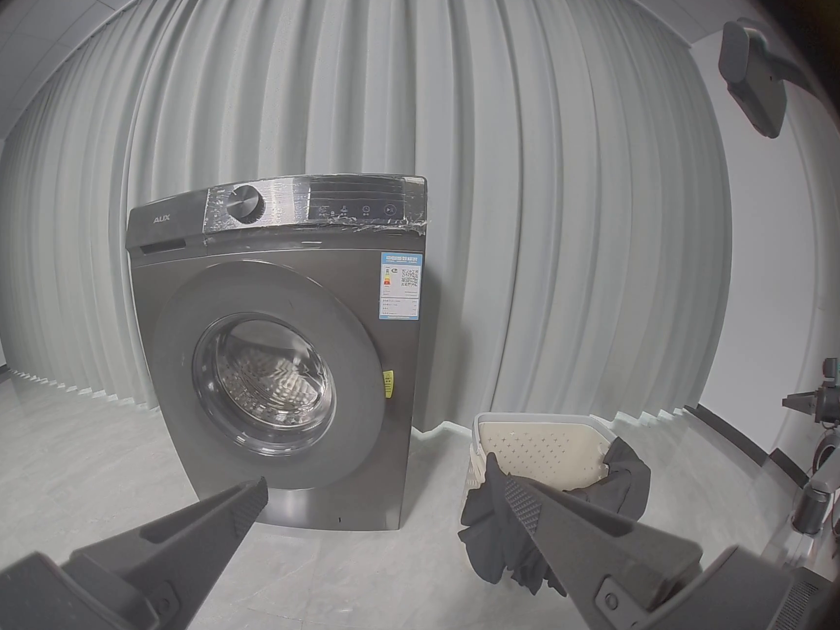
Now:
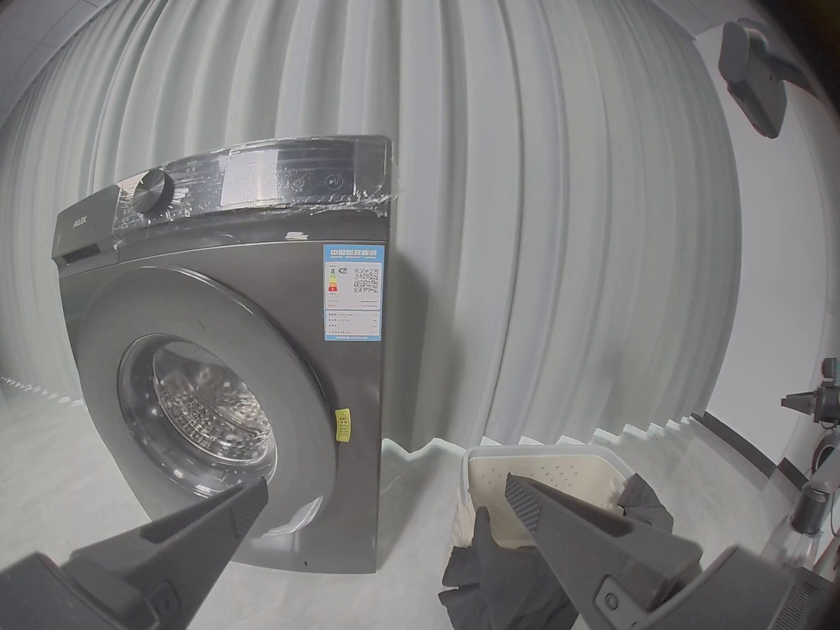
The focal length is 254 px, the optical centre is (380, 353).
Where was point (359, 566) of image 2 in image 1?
[386, 521]
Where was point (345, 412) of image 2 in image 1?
[390, 373]
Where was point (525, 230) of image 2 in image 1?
[524, 235]
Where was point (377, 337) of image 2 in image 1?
[416, 317]
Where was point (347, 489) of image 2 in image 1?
[385, 441]
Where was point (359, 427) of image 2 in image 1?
[402, 385]
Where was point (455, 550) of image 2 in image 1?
[470, 492]
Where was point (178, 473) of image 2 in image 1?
[240, 439]
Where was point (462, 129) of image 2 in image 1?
[470, 147]
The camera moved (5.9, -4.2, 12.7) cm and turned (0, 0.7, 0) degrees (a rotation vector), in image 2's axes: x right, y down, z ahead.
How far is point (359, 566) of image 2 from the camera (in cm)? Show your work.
In image 1: (386, 521)
Lens distortion: too large to triangulate
Estimated depth: about 48.8 cm
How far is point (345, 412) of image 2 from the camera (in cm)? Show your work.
In image 1: (390, 373)
Lens distortion: small
Without the rotation = (390, 373) rotated by (0, -0.7, 0) degrees = (387, 373)
Parallax in x = 387 - 345 = 42 px
Pixels from centre = 387 - 380 = 7 px
Depth = (focal length * move right - pixels from centre * move ahead) / parallax = (254 * 5.9 - 7 * 12.7) / 42 = (1498.6 - 88.9) / 42 = 1409.7 / 42 = 33.6 cm
